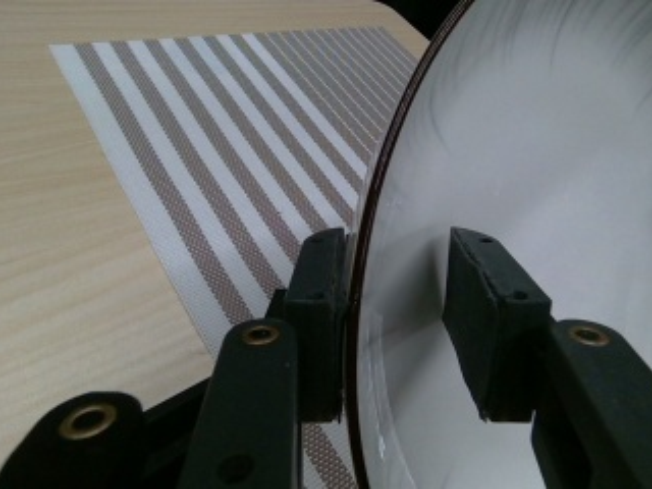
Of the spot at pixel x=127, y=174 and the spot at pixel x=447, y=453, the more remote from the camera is the spot at pixel x=127, y=174.
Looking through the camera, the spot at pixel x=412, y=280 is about 9.5 centimeters away.
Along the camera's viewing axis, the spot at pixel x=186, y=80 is 31.4 centimeters out.
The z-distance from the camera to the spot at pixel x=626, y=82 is 12.0 centimeters.
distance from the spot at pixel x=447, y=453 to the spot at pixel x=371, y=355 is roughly 2.9 centimeters
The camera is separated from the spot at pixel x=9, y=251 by 20.8 centimeters.
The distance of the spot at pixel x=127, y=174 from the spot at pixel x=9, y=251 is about 6.8 centimeters.
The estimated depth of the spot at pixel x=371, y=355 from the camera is 8.8 centimeters.
